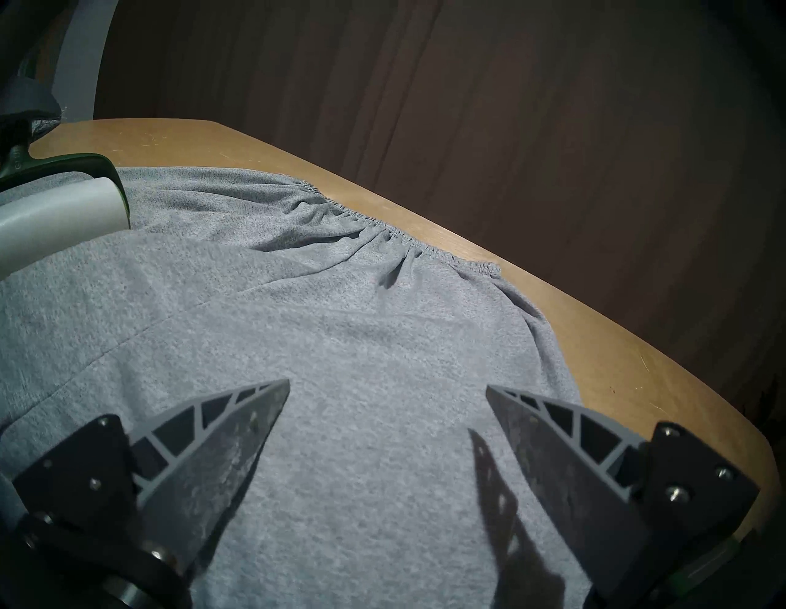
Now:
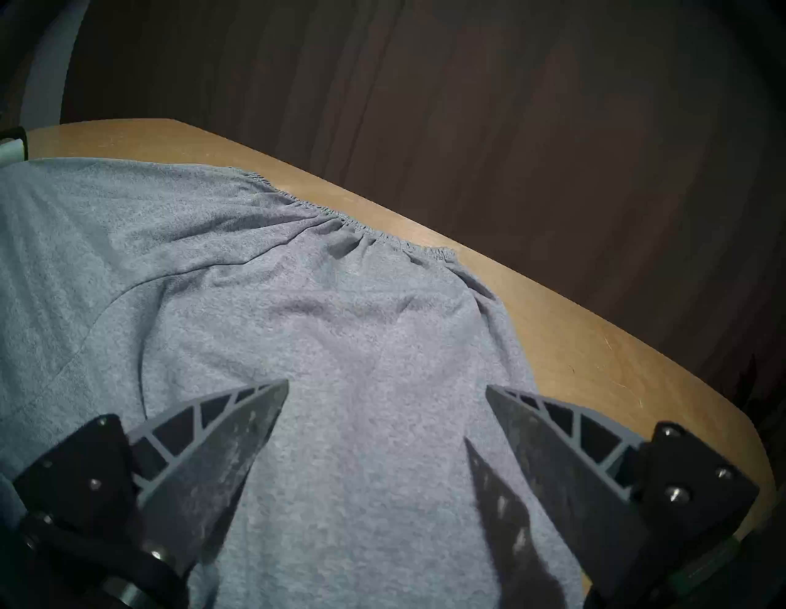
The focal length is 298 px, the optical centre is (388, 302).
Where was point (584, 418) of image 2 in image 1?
on the gripper
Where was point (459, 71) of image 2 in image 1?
[495, 78]
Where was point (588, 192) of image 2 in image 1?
[623, 205]
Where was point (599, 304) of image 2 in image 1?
[630, 319]
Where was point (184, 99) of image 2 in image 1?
[219, 100]
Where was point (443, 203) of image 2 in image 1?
[474, 211]
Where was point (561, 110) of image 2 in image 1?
[597, 120]
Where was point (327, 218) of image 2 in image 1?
[377, 230]
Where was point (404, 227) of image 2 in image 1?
[444, 238]
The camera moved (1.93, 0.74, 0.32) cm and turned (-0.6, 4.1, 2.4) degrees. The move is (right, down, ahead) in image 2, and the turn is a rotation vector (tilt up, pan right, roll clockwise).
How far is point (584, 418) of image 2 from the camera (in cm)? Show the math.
In image 1: it moves with the camera, so can't triangulate
Depth by eye ≈ 7.2 cm
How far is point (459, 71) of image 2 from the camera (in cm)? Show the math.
In image 1: (495, 78)
Lens distortion: too large to triangulate
Depth by eye ≈ 83.6 cm
